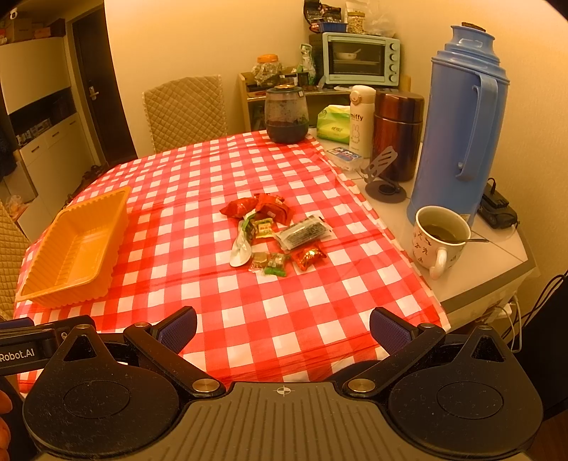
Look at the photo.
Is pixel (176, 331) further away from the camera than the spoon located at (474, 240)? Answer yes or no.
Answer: no
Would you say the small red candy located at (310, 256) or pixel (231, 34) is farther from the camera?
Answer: pixel (231, 34)
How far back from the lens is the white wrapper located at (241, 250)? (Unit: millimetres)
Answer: 399 millimetres
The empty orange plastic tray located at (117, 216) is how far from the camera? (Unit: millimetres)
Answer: 411 millimetres
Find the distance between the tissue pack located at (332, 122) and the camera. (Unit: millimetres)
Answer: 717 millimetres
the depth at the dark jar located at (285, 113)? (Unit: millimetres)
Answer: 670 millimetres
